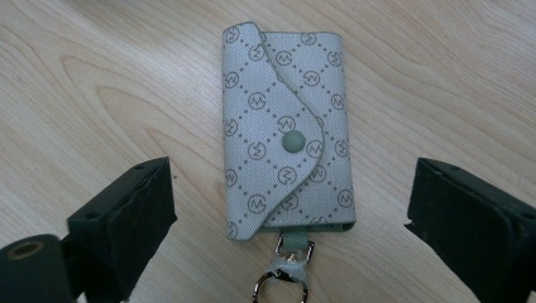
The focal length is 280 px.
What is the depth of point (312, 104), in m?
0.14
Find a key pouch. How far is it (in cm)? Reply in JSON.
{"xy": [287, 133], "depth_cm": 12.7}
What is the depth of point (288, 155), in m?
0.13
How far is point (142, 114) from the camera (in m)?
0.15
